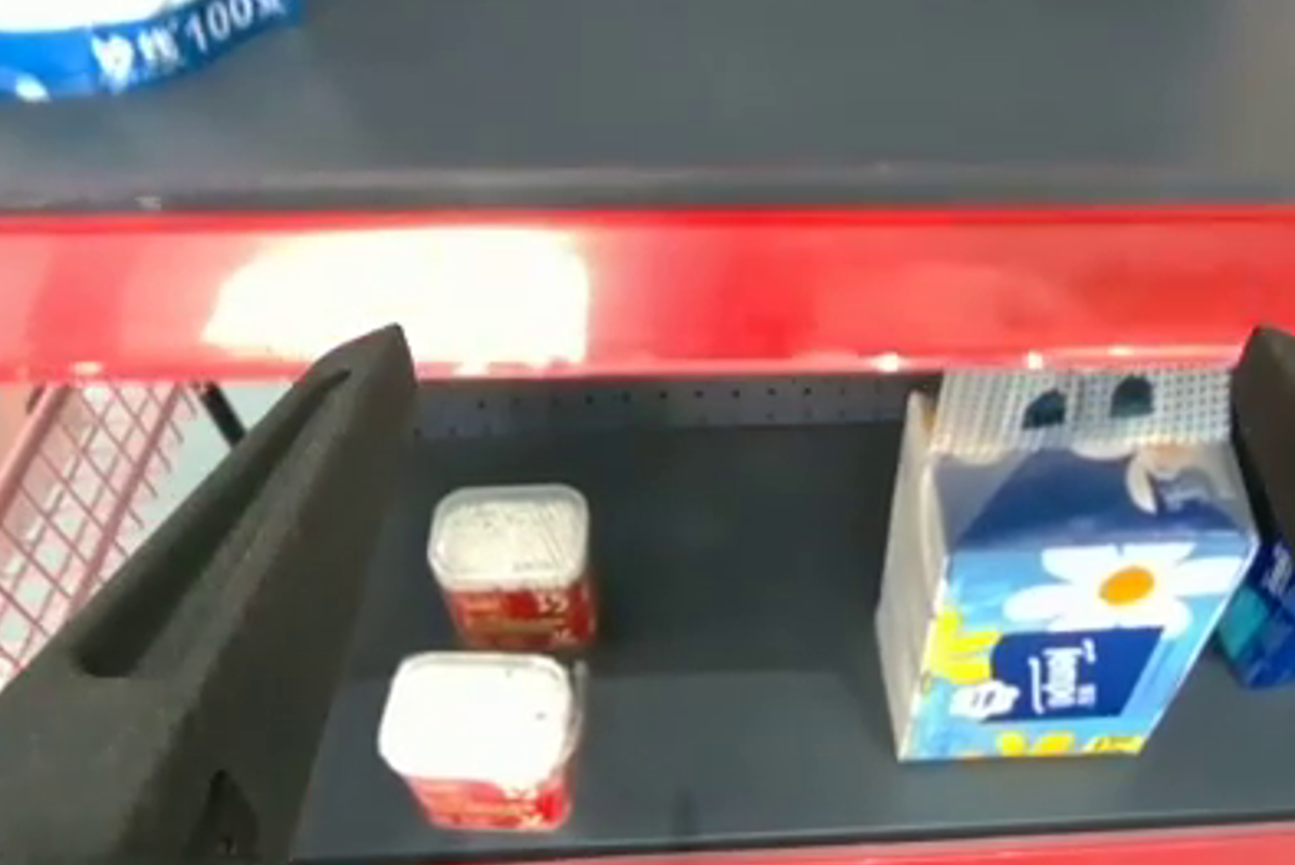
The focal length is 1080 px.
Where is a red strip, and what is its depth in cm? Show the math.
Pixel: (1007, 287)
Opposite edges: (738, 212), (740, 373)
Apparent size = sqrt((740 - 738)^2 + (373 - 212)^2) = 161 px
True size: about 3.8 cm
Depth = focal length * true size / apparent size = 1080 * 3.8 / 161 = 25.5 cm
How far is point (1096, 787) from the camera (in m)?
0.586
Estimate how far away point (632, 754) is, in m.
0.602
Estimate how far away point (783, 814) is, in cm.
57.9
